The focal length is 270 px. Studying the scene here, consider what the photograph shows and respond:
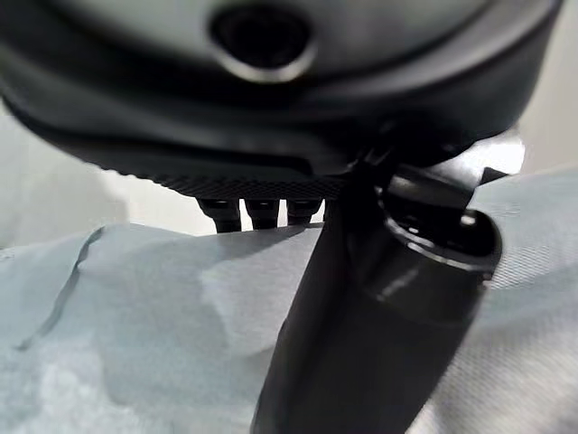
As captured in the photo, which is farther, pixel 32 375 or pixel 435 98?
pixel 32 375

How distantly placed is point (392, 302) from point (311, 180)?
0.037m

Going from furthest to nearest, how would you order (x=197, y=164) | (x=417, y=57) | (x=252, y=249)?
1. (x=252, y=249)
2. (x=197, y=164)
3. (x=417, y=57)

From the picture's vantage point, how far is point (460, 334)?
0.216 feet

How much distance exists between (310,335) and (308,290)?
1.2 centimetres

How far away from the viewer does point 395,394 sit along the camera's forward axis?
7.2 cm

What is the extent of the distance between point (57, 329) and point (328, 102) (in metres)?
0.181

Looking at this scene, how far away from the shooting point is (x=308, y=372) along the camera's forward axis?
2.97 inches

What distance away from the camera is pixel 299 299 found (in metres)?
0.084

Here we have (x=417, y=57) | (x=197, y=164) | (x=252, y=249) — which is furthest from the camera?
(x=252, y=249)

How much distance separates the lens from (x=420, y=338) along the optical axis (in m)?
0.064

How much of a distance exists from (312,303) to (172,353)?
93 millimetres

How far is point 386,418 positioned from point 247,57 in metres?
0.094

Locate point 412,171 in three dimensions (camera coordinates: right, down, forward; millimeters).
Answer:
(24, -12, 59)

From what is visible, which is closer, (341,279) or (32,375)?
(341,279)

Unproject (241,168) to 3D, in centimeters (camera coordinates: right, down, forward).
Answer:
(-1.5, -1.5, 6.8)

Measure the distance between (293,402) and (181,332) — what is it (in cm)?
7.6

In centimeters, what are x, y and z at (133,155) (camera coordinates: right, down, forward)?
(-3.8, -1.6, 6.2)

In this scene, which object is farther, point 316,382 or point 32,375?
point 32,375

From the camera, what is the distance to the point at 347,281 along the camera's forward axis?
65 mm

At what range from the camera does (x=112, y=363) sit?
0.132 m

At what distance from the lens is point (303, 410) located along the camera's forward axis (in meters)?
0.081

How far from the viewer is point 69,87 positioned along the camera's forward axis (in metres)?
0.048
